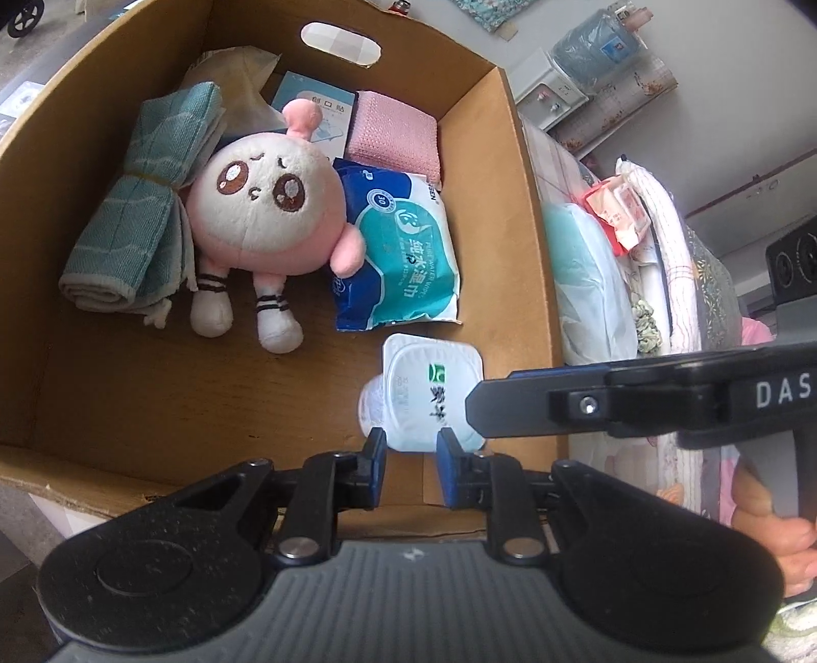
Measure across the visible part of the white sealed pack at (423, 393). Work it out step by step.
True size ≈ 6.2 cm
Edges: (420, 453), (426, 338)
Size in pixels = √((426 − 420)² + (453 − 338)²) = 115 px
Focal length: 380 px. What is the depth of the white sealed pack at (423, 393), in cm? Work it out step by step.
Distance = focal length × true size / size in pixels = 380 × 6.2 / 115 = 20.5 cm
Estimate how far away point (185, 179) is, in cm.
16.4
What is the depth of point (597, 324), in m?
0.264
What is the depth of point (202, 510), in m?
0.066
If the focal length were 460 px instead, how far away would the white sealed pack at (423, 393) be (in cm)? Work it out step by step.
Distance = focal length × true size / size in pixels = 460 × 6.2 / 115 = 24.8 cm
